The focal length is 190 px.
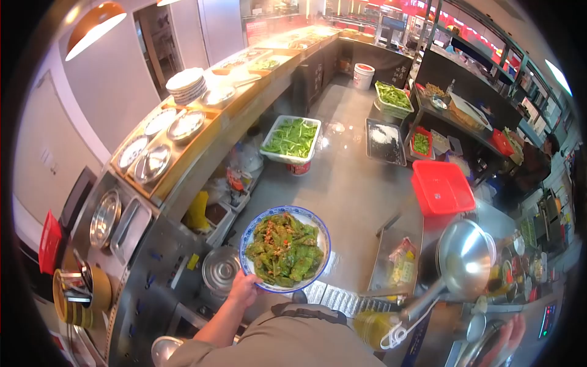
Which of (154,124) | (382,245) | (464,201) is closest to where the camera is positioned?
(464,201)

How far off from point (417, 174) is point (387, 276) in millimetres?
790

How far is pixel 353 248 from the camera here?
143.9cm

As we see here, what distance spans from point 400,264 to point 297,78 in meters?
1.656

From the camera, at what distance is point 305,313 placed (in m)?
0.367

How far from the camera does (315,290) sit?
4.121ft

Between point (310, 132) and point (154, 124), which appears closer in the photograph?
point (154, 124)

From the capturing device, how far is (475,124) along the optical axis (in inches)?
39.59

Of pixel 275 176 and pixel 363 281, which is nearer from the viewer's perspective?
pixel 363 281

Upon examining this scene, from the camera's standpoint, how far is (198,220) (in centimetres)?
117.3

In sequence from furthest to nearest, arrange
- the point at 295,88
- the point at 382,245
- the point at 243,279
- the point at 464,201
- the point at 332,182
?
the point at 332,182, the point at 295,88, the point at 382,245, the point at 464,201, the point at 243,279

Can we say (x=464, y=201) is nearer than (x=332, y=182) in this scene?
Yes

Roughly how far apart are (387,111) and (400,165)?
1.852 ft

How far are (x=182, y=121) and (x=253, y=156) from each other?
2.656ft

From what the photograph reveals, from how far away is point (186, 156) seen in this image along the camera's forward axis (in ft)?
2.480

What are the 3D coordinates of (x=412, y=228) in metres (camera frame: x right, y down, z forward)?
(0.879, 0.287, 1.301)

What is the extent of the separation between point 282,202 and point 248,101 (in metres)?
0.911

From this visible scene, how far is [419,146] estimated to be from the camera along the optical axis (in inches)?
63.67

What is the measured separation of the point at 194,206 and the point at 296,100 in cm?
133.8

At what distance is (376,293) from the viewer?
110.2 cm

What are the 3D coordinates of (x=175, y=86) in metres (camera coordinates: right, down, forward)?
(-0.767, -0.646, 0.831)

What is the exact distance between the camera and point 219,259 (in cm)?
110.8

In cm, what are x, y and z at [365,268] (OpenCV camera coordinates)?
(50.6, 60.3, 134.9)
